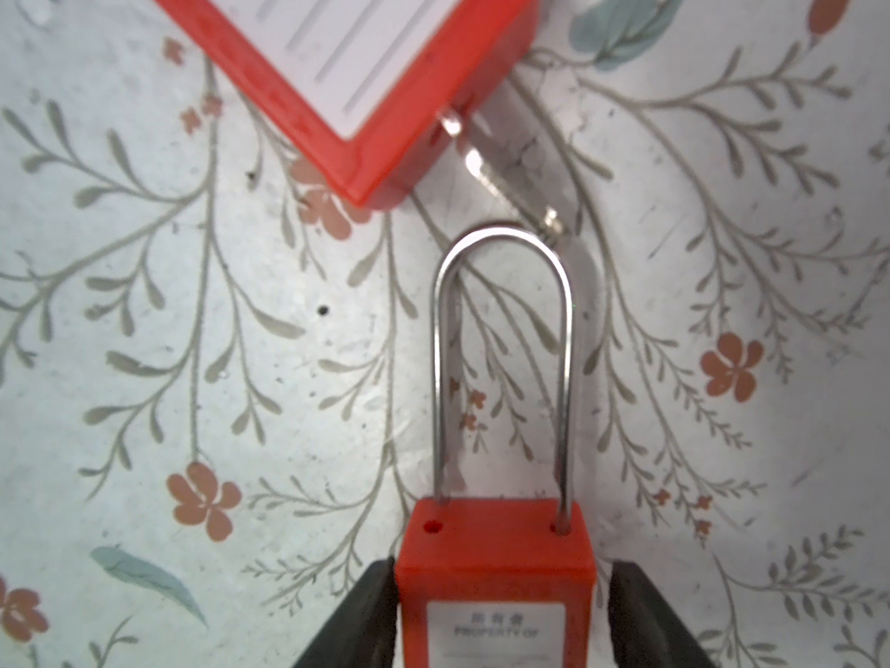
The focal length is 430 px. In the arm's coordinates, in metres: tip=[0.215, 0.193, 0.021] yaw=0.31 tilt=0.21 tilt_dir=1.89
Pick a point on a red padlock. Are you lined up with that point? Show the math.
Red padlock: at (494, 660)
Going straight down, the gripper lands at: (500, 586)
Error right in the image ≈ -0.001 m
Error up in the image ≈ 0.003 m
Image right, in the arm's axes = (cos(yaw), sin(yaw)) = (cos(0.31), sin(0.31)) = (0.952, 0.305)
Image up, in the arm's axes = (-sin(yaw), cos(yaw)) = (-0.305, 0.952)
Move = error right × image right + error up × image up = -0.001 × (0.952, 0.305) + 0.003 × (-0.305, 0.952) = (-0.002, 0.003) m
Target = tip + move = (0.215, 0.193) + (-0.002, 0.003) = (0.213, 0.196) m
Length of the move = √((-0.002)² + 0.003²) = 0.004 m
Lined up (within 0.02 m)? 0.004 < 0.02, so yes
